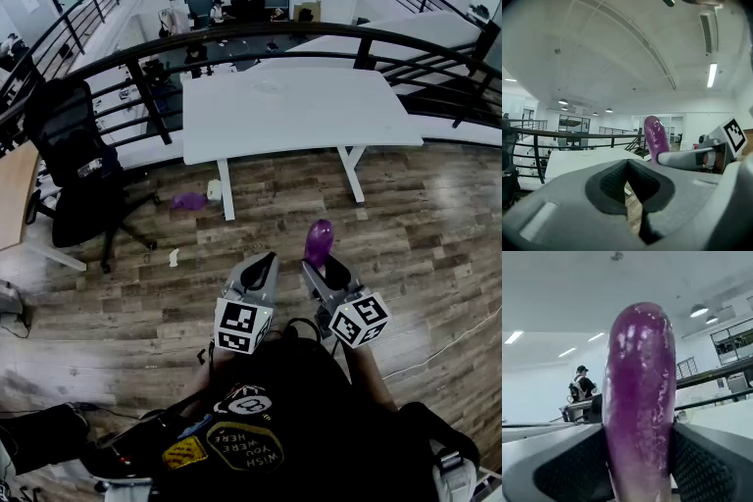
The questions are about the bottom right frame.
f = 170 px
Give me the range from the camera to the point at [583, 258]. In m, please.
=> 2.809m.
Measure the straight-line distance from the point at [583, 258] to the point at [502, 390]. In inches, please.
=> 246.7in.
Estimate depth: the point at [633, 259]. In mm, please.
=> 3244mm.
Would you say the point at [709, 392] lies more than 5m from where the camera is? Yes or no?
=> Yes.
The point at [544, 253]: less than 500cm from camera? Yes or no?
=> Yes.
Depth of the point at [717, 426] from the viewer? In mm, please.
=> 921mm.
